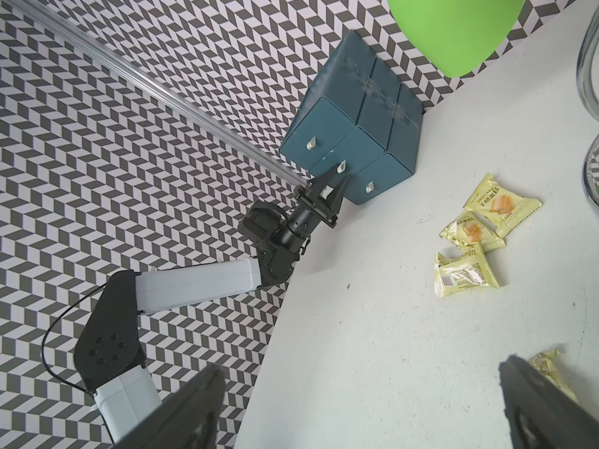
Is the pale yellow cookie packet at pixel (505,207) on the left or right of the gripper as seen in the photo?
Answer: right
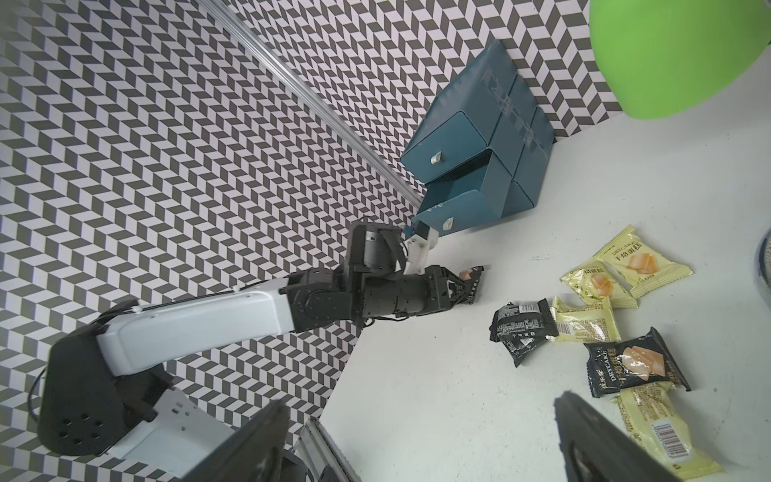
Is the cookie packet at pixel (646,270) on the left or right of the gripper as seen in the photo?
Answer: right
